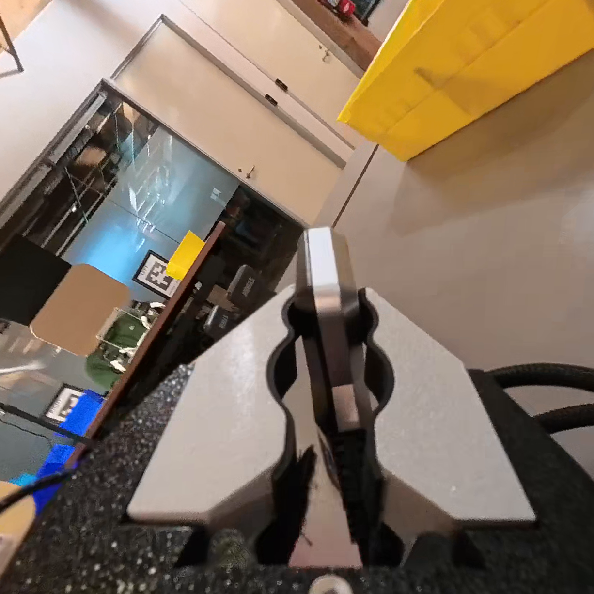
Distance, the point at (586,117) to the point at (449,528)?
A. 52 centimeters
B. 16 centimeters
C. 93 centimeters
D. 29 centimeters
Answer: D
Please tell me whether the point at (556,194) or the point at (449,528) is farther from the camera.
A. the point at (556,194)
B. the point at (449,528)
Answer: A
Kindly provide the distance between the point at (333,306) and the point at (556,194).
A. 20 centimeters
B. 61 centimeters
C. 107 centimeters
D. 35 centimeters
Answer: A
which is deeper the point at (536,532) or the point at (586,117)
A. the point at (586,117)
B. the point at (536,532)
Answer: A
